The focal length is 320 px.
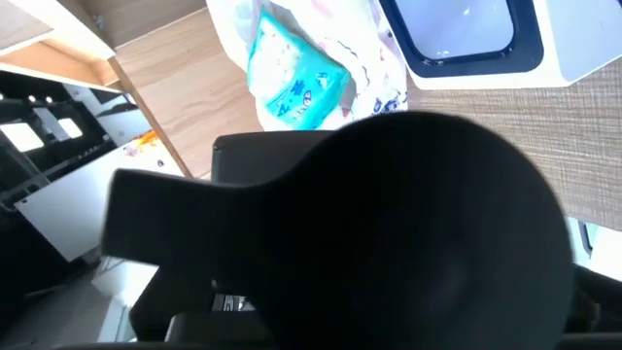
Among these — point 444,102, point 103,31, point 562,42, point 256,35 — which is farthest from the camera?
point 103,31

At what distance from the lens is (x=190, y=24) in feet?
2.09

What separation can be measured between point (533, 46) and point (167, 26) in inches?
25.85

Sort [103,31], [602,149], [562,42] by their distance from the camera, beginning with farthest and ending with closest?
[103,31]
[602,149]
[562,42]

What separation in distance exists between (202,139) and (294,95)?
1.275ft

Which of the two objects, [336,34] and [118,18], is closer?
[336,34]

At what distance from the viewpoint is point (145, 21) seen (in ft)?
1.96

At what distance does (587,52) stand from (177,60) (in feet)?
2.19

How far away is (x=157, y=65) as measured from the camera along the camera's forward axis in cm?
63.7

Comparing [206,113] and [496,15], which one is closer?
[496,15]

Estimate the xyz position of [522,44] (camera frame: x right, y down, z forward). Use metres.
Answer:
(0.096, -0.059, 0.143)

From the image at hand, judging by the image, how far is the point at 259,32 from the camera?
16.70 inches

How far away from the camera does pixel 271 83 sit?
17.63 inches

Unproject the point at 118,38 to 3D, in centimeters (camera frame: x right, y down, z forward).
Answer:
(-35.6, -25.5, 59.0)

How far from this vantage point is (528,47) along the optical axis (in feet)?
0.46

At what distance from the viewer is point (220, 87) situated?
699mm

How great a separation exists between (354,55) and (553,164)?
163 millimetres

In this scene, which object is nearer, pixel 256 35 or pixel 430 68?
pixel 430 68

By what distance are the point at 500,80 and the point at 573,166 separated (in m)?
0.10

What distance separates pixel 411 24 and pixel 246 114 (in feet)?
1.94

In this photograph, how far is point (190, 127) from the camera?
2.290ft

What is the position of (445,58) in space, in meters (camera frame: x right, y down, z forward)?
(0.080, -0.068, 0.186)

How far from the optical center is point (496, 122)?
24.6cm
